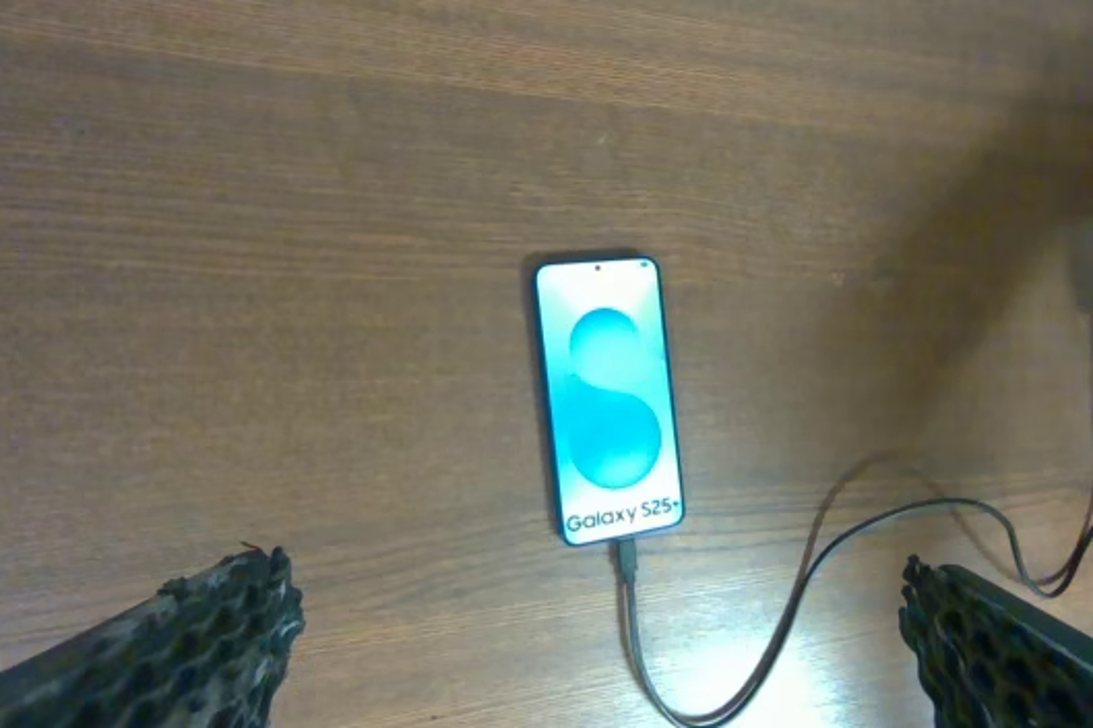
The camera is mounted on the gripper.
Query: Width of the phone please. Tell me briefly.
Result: About 7.4 centimeters, judging by the image.
